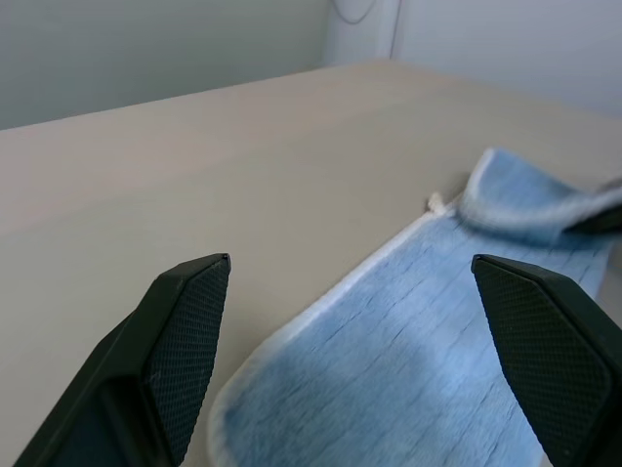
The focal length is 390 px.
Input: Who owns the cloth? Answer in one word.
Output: Unknown
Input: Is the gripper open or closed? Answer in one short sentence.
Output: The gripper is open.
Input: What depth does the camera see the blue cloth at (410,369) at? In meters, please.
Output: 0.180
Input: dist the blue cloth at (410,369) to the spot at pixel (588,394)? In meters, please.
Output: 0.125
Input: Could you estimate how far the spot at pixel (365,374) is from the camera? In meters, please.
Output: 0.176
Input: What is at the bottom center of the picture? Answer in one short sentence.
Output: It is a light blue cloth with a white edge.
